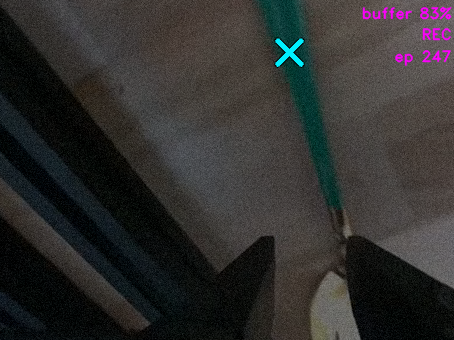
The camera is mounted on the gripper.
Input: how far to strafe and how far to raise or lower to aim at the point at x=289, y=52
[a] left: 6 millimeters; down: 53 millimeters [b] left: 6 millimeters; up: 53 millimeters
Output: b
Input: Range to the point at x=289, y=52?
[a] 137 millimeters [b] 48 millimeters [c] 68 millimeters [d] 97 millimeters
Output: d
